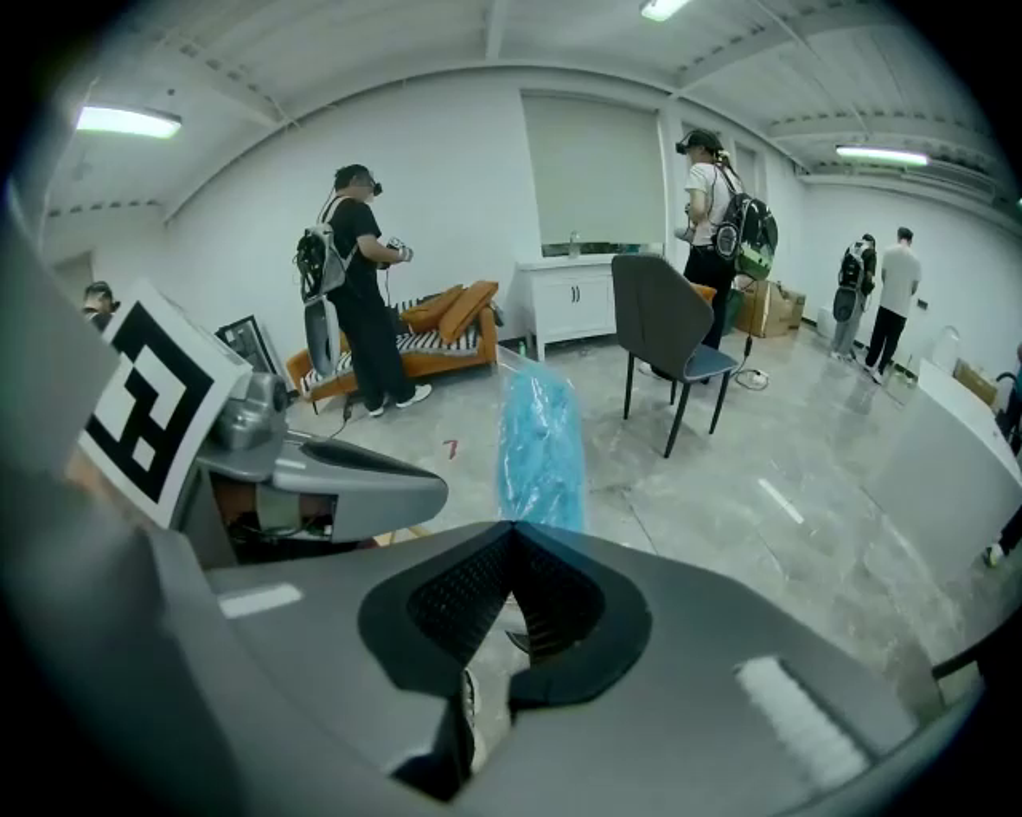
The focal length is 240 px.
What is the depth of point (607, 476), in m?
0.943
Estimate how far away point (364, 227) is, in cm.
93.6
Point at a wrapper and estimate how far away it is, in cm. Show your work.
Pixel: (540, 449)
Edge pixels: (500, 438), (582, 438)
Apparent size = 582 − 500 = 82 px
Real size ≈ 4.6 cm
Depth = focal length × real size / apparent size = 240 × 4.6 / 82 = 13.5 cm
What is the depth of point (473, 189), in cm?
159.4
